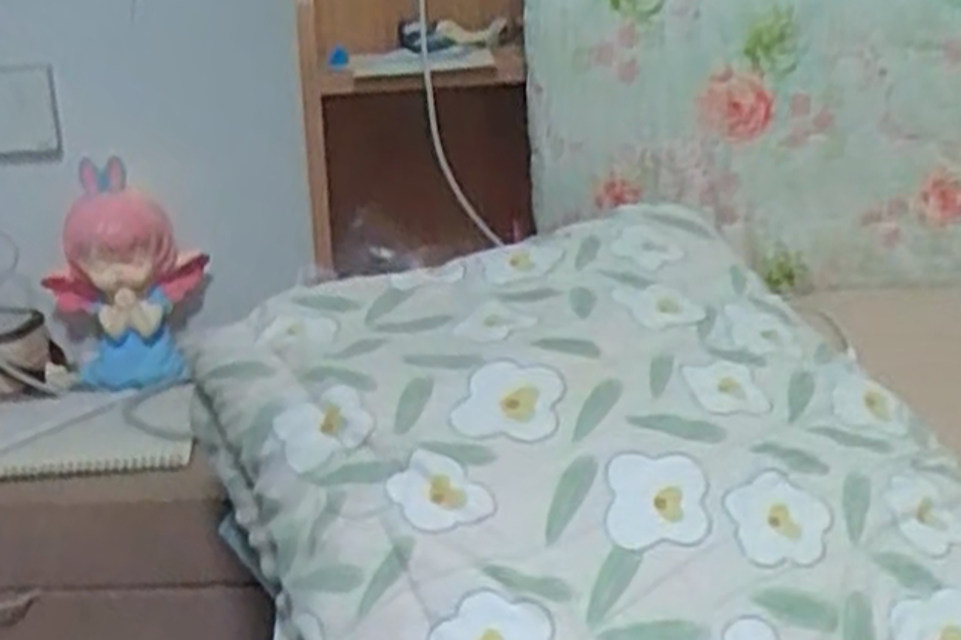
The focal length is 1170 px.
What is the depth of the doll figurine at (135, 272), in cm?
123.1
